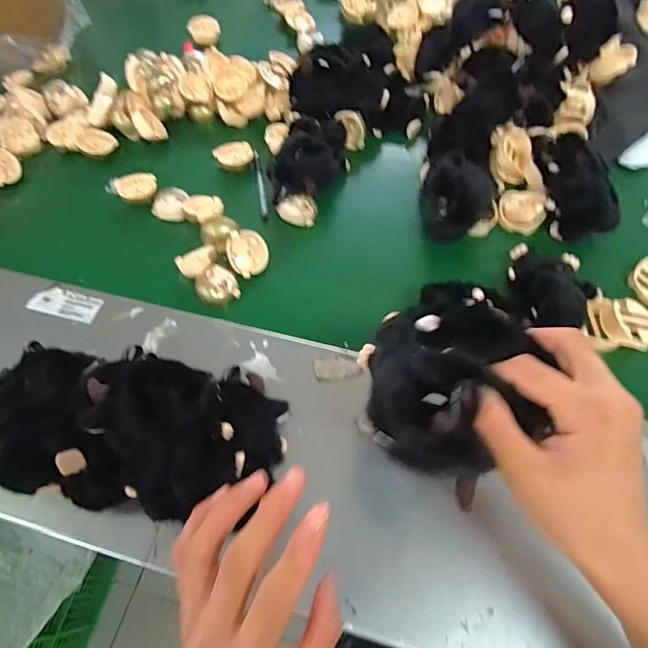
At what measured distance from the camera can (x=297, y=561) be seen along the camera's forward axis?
0.202 m

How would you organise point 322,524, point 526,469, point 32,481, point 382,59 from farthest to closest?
point 382,59, point 32,481, point 526,469, point 322,524

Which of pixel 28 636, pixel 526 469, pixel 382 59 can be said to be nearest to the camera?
pixel 526 469

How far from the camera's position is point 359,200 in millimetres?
612

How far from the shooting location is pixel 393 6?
29.87 inches

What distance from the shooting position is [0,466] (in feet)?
1.114

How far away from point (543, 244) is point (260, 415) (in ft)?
1.338

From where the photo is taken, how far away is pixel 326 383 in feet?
1.404

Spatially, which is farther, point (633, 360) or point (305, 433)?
point (633, 360)

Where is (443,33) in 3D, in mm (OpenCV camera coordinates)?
(165, -399, 632)

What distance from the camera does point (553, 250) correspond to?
53.4 cm

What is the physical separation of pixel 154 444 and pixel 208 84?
21.50 inches

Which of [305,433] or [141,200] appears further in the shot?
[141,200]

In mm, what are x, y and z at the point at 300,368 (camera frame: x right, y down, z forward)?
(-24, 47, 440)

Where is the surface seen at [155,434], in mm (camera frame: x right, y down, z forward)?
(-135, 89, 339)

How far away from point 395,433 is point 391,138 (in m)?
0.529

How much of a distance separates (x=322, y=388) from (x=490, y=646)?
25.0 centimetres

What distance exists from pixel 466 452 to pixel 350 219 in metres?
0.413

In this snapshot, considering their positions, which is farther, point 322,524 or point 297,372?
point 297,372

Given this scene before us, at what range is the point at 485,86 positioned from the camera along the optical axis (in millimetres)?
576

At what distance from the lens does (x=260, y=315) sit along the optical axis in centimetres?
52.9

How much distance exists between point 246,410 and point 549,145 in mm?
488

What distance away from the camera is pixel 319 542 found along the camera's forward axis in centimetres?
20.5
